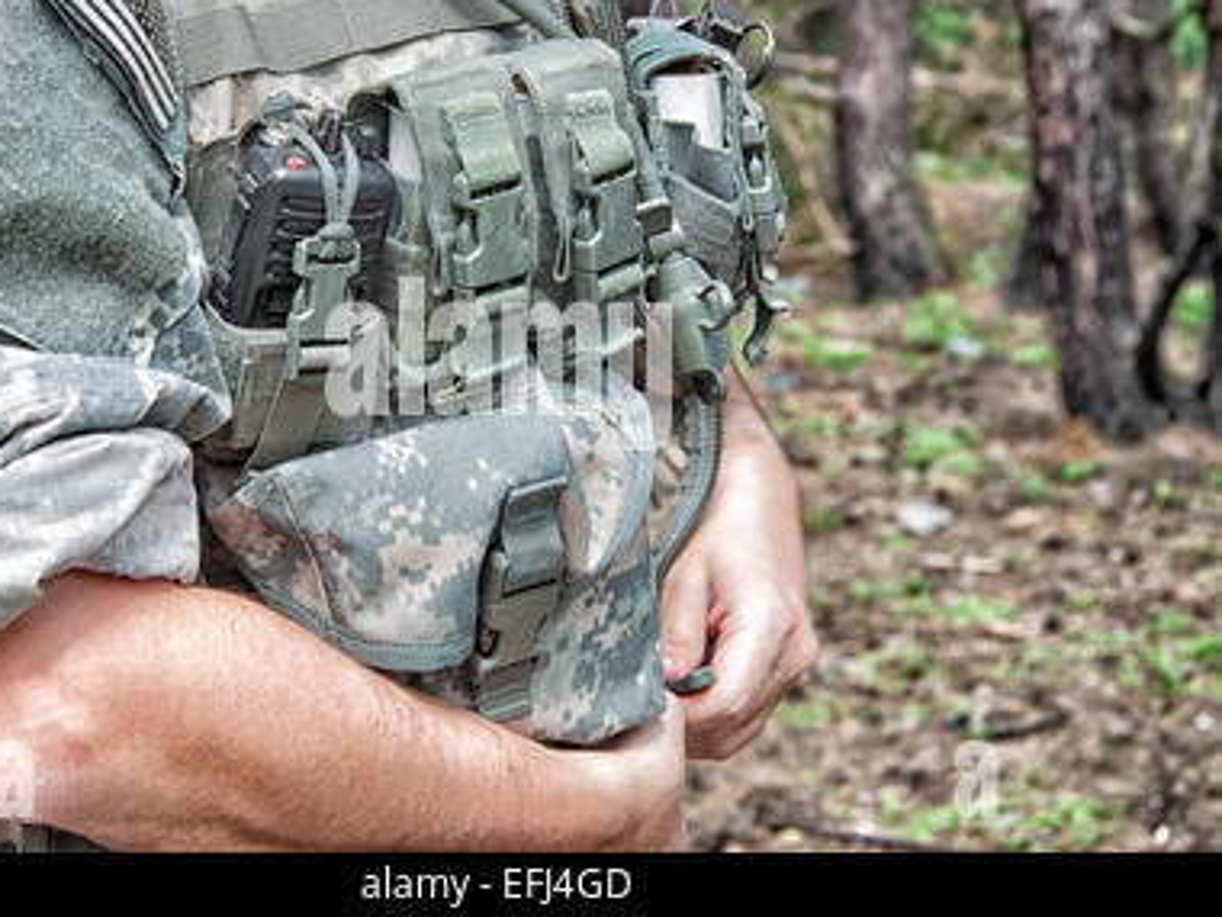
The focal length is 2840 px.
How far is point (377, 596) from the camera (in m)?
0.974
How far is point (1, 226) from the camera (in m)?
0.861
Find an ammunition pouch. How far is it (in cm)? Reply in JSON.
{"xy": [715, 152], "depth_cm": 113.2}
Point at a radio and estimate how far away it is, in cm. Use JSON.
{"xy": [287, 223], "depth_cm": 94.6}
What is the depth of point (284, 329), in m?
0.956
